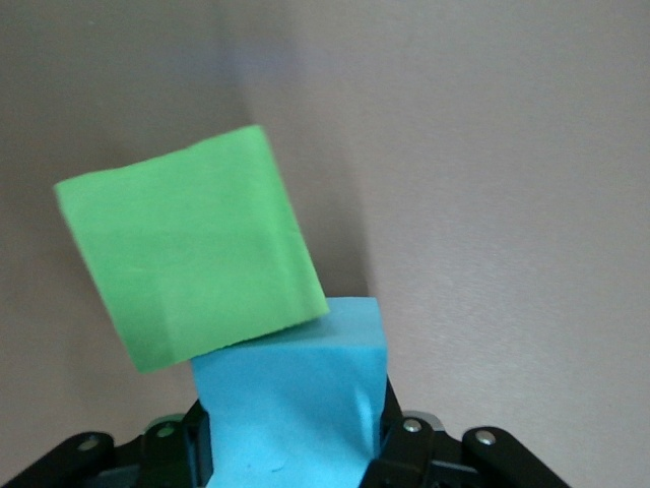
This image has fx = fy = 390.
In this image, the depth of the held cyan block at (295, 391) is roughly 0.116 m.
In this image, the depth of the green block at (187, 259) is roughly 0.111 m.
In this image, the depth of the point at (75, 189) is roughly 0.107 m.
